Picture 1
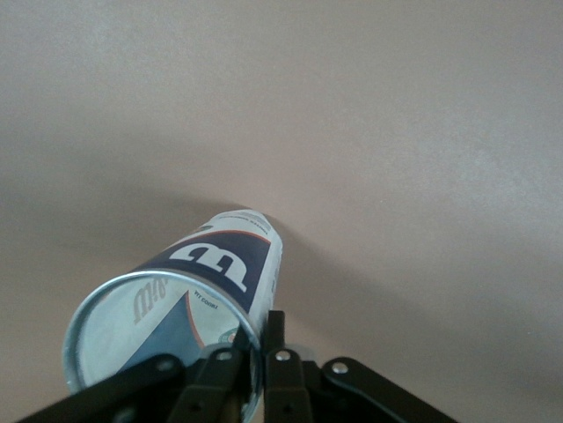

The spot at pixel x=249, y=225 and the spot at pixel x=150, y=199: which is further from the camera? the spot at pixel x=150, y=199
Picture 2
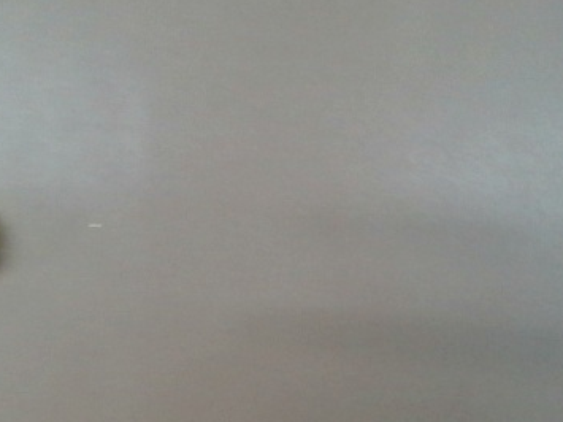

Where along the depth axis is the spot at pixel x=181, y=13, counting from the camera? about 50.6 centimetres
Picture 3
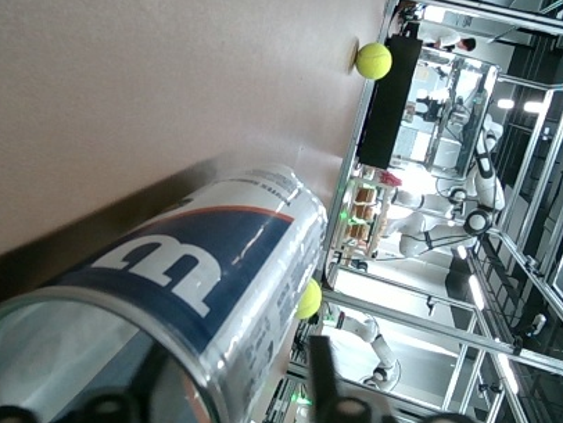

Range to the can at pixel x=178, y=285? about 15.2 centimetres
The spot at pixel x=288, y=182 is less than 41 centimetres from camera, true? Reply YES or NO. YES
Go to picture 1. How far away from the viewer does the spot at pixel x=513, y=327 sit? about 33.8 centimetres
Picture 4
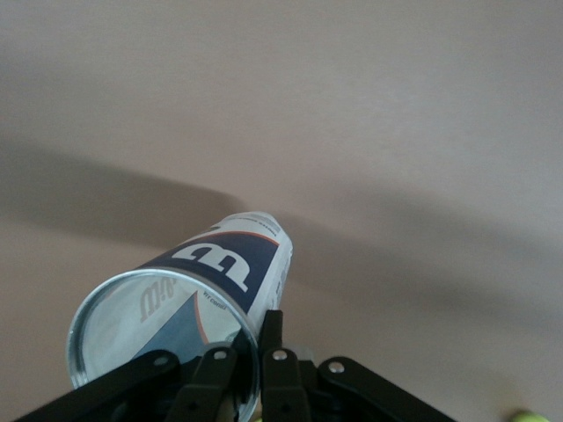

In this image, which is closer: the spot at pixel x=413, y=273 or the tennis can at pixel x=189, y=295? the tennis can at pixel x=189, y=295
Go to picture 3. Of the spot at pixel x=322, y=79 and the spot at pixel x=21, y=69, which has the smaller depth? the spot at pixel x=21, y=69
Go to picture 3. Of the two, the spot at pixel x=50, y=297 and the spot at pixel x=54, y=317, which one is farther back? the spot at pixel x=54, y=317
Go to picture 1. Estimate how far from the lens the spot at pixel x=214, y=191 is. about 32.4 centimetres
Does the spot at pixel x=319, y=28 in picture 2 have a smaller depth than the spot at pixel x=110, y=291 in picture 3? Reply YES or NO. NO
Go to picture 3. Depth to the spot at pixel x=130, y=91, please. about 19.1 centimetres
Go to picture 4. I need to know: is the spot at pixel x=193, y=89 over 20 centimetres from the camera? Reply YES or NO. YES
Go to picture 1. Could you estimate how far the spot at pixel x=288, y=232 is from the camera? about 32.8 centimetres
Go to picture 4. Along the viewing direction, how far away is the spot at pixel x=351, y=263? about 42.6 centimetres
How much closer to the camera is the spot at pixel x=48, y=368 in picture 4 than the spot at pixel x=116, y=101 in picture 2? 10.7 centimetres
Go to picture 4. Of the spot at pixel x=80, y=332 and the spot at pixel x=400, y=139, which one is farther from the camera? the spot at pixel x=400, y=139
